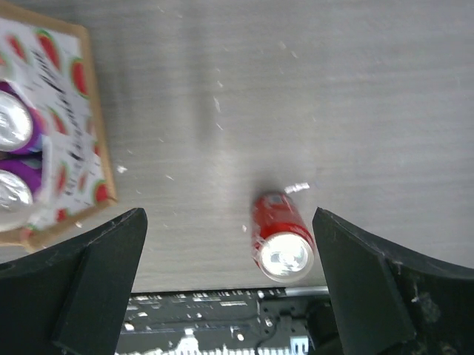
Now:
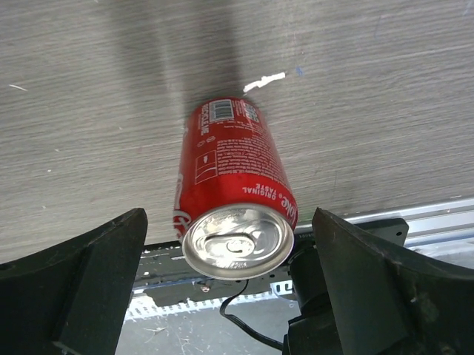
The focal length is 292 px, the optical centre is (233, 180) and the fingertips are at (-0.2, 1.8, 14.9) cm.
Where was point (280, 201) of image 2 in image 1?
[305, 236]
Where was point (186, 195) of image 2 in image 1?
[262, 231]
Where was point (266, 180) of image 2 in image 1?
[299, 226]
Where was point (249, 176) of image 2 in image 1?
[292, 223]
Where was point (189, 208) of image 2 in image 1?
[263, 235]
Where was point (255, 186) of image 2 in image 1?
[294, 227]
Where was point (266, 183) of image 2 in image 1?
[299, 227]
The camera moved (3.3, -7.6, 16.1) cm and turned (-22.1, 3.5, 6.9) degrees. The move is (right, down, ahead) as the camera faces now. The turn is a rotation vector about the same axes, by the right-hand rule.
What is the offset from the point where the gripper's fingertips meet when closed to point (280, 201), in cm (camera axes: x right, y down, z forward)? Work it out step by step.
Same point in image 1: (305, 236)
Lens distortion: small
Without the rotation = (305, 236) rotated by (22.1, -3.5, -6.9) degrees = (286, 114)
Disparity in y = 114 − 201 = -87 px
Pixels from centre = 114 − 180 = -66 px
Depth = (focal length × move down − pixels from centre × move ahead) ÷ disparity = (292 × (-7.6) − (-66) × 16.1) ÷ (-87) = (-2219.2 − (-1062.6)) ÷ (-87) = -1156.6 ÷ (-87) = 13.3 cm
Right of the camera = (x − centre x) × depth ÷ focal length = (280 − 233) × 13.3 ÷ 292 = 2.1 cm
Down from the camera = (y − centre y) × depth ÷ focal length = (201 − 180) × 13.3 ÷ 292 = 1.0 cm
Offset = (right, down, depth) − fingertips = (2.1, 1.0, 13.3) − (-0.2, 1.8, 14.9) = (2.3, -0.8, -1.6) cm
Between the fingers? maybe
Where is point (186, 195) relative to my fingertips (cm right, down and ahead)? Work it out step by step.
Same point in image 1: (262, 231)
Lens distortion: small
Without the rotation = (262, 231) rotated by (22.1, -3.5, -6.9) degrees = (243, 114)
Disparity in y = 114 − 195 = -81 px
Pixels from centre = 114 − 180 = -66 px
Depth = (focal length × move down − pixels from centre × move ahead) ÷ disparity = (292 × (-7.6) − (-66) × 16.1) ÷ (-81) = (-2219.2 − (-1062.6)) ÷ (-81) = -1156.6 ÷ (-81) = 14.3 cm
Right of the camera = (x − centre x) × depth ÷ focal length = (186 − 233) × 14.3 ÷ 292 = -2.3 cm
Down from the camera = (y − centre y) × depth ÷ focal length = (195 − 180) × 14.3 ÷ 292 = 0.7 cm
Offset = (right, down, depth) − fingertips = (-2.3, 0.7, 14.3) − (-0.2, 1.8, 14.9) = (-2.1, -1.1, -0.6) cm
Between the fingers? maybe
